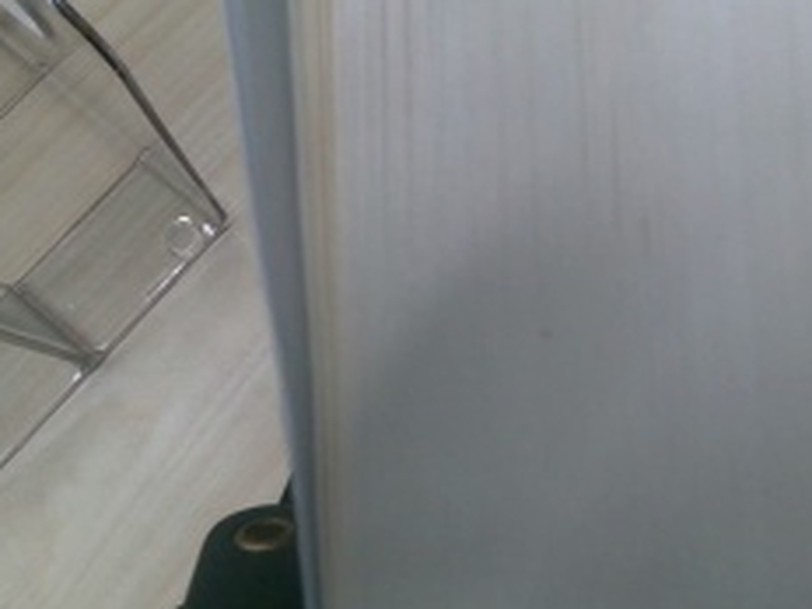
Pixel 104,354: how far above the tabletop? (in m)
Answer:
0.000 m
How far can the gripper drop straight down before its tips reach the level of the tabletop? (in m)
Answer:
0.208 m
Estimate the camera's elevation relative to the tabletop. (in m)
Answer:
0.320 m
